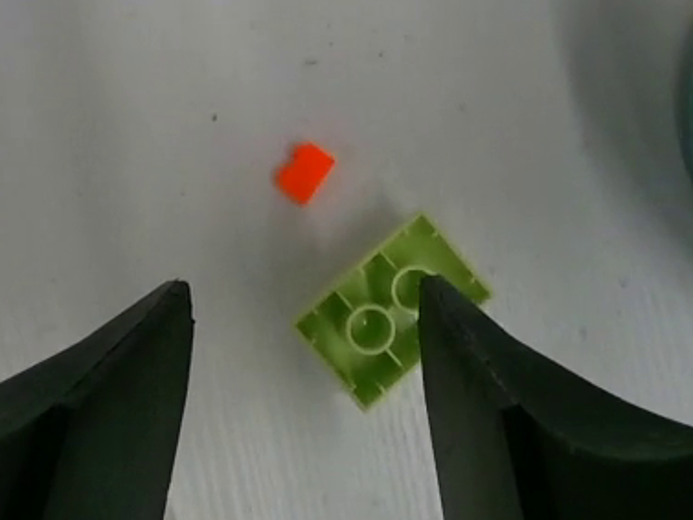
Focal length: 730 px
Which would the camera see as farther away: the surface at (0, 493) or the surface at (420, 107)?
The surface at (420, 107)
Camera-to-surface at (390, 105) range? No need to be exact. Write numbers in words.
Twenty-two centimetres
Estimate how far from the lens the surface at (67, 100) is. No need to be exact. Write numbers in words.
Twenty centimetres
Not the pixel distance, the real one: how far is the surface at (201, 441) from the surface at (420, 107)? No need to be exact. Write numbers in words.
Twelve centimetres
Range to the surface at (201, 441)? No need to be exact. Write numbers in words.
Twenty-one centimetres
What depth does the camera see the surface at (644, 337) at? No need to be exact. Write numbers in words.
Twenty-three centimetres
